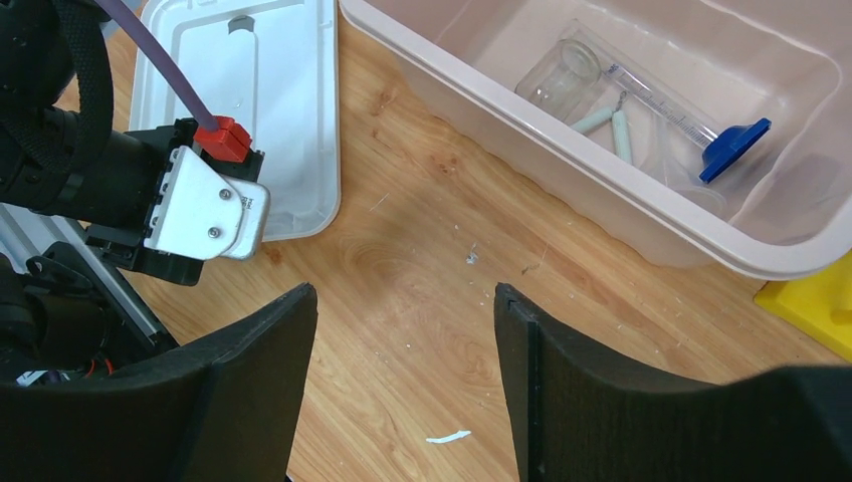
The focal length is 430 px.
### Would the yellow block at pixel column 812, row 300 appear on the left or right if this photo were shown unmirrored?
Right.

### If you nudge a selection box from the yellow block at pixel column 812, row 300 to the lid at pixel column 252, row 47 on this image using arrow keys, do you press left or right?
Left.

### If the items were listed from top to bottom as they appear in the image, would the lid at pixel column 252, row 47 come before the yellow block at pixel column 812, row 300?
Yes.

